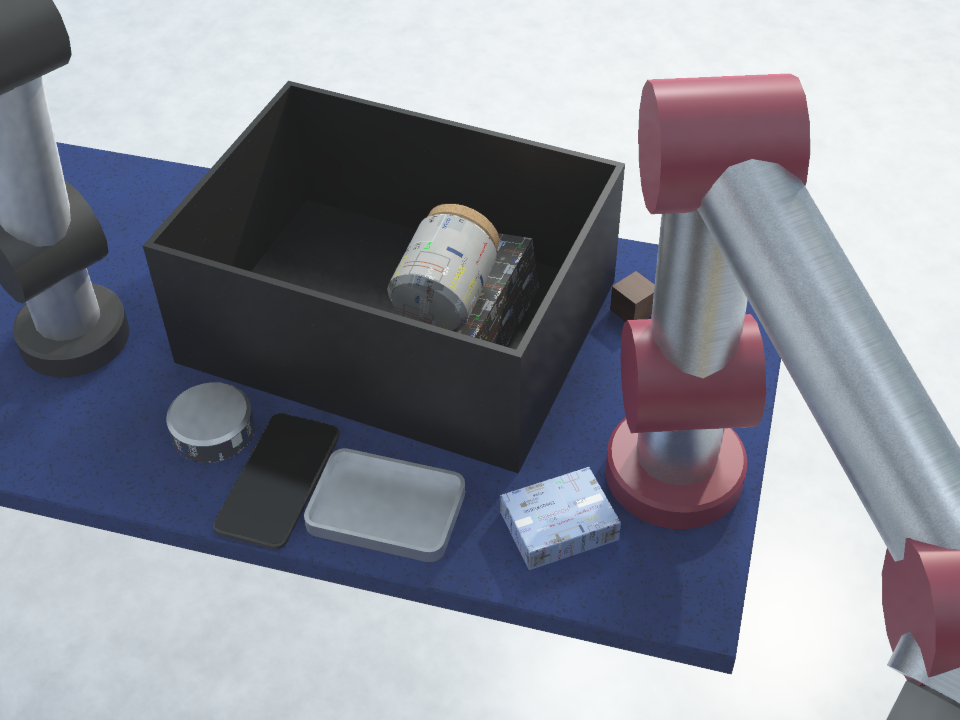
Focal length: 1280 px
What distance separates the jar @ (445, 267) from the camera?
=> Approximately 4.1 ft
Looking at this photo, what's the depth of the spot at pixel (464, 141)?
=> Approximately 4.6 ft
Camera distance of the spot at pixel (733, 459)?
=> Approximately 4.1 ft
how much farther is the spot at pixel (758, 595) compared to the box @ (559, 518)
=> Approximately 2.6 ft
